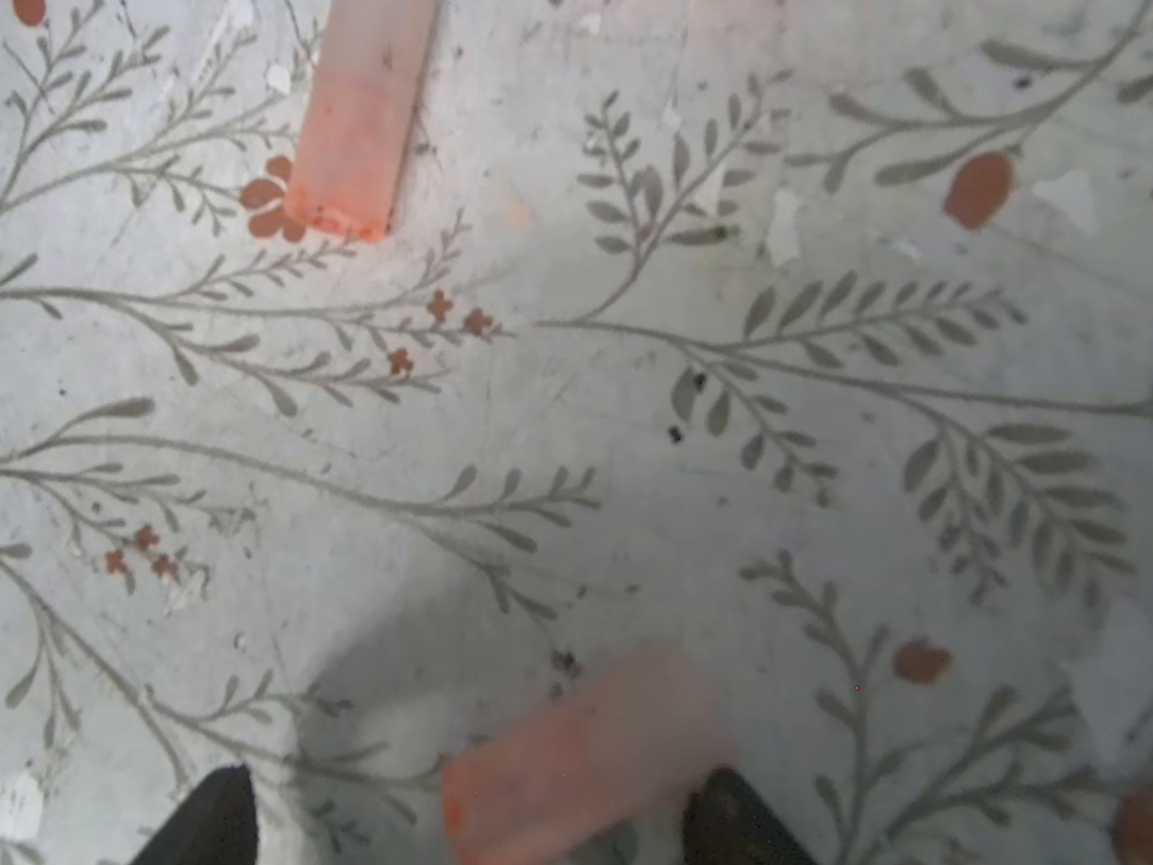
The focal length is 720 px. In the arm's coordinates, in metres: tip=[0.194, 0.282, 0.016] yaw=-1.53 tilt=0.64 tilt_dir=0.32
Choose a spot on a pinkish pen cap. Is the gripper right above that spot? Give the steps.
Pinkish pen cap: pixel (579, 765)
Spot straight below the gripper: (477, 791)
Error right in the picture ~ 0.014 m
Error up in the picture ~ 0.003 m
Picture right, in the arm's axes = (cos(yaw), sin(yaw)) = (cos(-1.53), sin(-1.53)) = (0.041, -0.999)
Picture up, in the arm's axes = (-sin(yaw), cos(yaw)) = (0.999, 0.041)
Move = error right * picture right + error up * picture up = 0.014 * (0.041, -0.999) + 0.003 * (0.999, 0.041) = (0.004, -0.014) m
Goal = tip + move = (0.194, 0.282) + (0.004, -0.014) = (0.198, 0.268) m
Length of the move = sqrt(0.004**2 + (-0.014)**2) = 0.015 m
Lined up (within 0.02 m)? 0.015 < 0.02, so yes
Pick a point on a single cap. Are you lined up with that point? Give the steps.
Single cap: pixel (364, 99)
Spot straight below the gripper: (477, 791)
Error right in the picture ~ -0.014 m
Error up in the picture ~ 0.093 m
Picture right, in the arm's axes = (cos(yaw), sin(yaw)) = (cos(-1.53), sin(-1.53)) = (0.041, -0.999)
Picture up, in the arm's axes = (-sin(yaw), cos(yaw)) = (0.999, 0.041)
Move = error right * picture right + error up * picture up = -0.014 * (0.041, -0.999) + 0.093 * (0.999, 0.041) = (0.092, 0.018) m
Goal = tip + move = (0.194, 0.282) + (0.092, 0.018) = (0.286, 0.300) m
Length of the move = sqrt(0.092**2 + 0.018**2) = 0.094 m
Lined up (within 0.02 m)? 0.094 >= 0.02, so no
